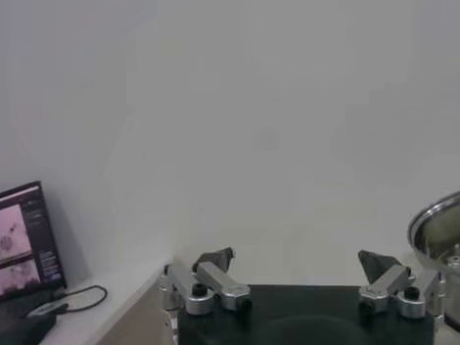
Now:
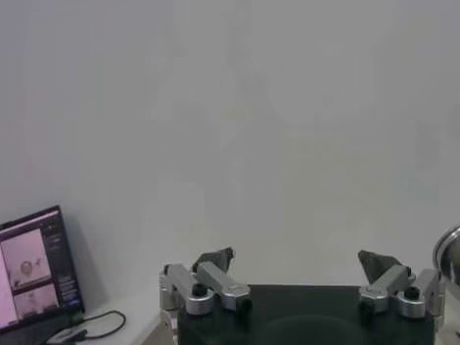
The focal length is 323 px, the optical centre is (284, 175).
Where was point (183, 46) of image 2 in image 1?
[167, 20]
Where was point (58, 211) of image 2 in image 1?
[38, 186]
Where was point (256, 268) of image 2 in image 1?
[239, 245]
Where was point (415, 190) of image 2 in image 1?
[396, 172]
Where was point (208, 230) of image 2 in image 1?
[192, 208]
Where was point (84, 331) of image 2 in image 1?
[65, 305]
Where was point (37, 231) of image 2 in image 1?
[17, 207]
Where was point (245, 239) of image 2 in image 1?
[228, 217]
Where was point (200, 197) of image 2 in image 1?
[183, 175]
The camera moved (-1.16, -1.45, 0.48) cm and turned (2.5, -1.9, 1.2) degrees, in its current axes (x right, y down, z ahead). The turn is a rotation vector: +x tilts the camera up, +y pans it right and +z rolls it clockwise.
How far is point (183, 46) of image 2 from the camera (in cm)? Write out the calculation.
Same point in image 1: (167, 20)
Lens distortion: small
With the camera's turn undone = (167, 20) rotated by (-2.5, 1.9, -1.2) degrees = (178, 41)
Shift in x = 178 - 183 = -5 px, too small to triangulate
Depth by eye: about 69.8 cm
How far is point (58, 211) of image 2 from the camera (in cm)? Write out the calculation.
Same point in image 1: (38, 186)
Lens distortion: small
With the camera's turn undone = (38, 186) rotated by (-2.5, 1.9, -1.2) degrees = (54, 205)
Shift in y = 205 - 211 = -6 px, too small to triangulate
Depth by eye: about 74.3 cm
